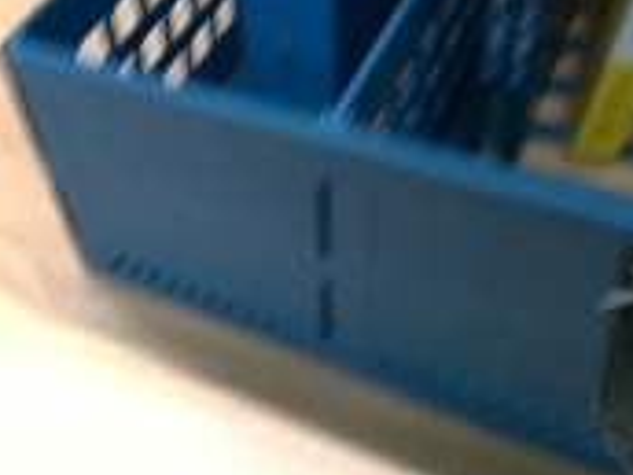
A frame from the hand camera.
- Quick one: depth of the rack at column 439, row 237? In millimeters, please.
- I'd say 163 millimeters.
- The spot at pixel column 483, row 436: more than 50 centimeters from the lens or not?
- no
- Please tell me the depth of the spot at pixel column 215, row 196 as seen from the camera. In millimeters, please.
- It's roughly 186 millimeters from the lens.
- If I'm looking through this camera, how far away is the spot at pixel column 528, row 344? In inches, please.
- Maybe 7.0 inches.
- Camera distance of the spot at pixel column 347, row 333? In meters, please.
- 0.207 meters.
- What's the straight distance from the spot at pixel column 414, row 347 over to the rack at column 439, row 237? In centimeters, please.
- Roughly 4.4 centimeters in a straight line.
